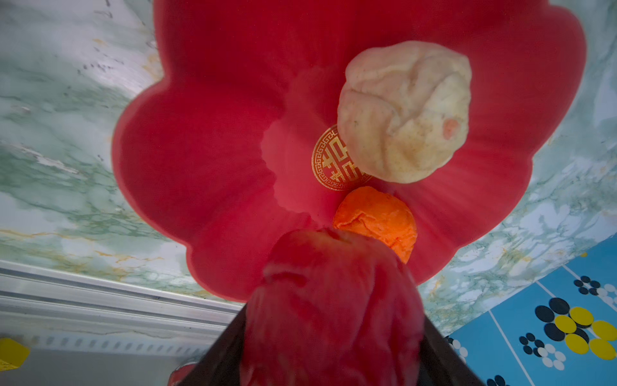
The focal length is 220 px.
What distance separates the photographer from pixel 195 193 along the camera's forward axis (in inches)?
5.02

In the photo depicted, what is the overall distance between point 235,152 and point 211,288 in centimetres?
9.0

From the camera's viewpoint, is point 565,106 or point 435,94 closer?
point 435,94

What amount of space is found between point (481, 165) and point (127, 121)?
0.222 meters

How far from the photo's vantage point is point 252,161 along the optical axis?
15.1cm

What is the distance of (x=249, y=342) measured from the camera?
66 millimetres

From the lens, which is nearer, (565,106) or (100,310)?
(565,106)

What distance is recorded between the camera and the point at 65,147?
0.129 metres

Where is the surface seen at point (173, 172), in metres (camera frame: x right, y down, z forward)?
(-0.077, -0.008, 0.112)

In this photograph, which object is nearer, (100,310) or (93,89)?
(93,89)

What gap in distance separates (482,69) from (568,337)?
1.806ft

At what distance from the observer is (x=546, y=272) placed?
408 millimetres

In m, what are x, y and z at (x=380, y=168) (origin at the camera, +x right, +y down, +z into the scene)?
(0.030, -0.009, 0.108)

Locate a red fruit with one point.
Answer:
(333,317)

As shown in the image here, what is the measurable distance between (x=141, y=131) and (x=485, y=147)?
212mm

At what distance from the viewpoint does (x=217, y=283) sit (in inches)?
6.00

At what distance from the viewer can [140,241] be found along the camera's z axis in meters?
0.176

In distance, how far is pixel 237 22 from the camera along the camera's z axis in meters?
0.088
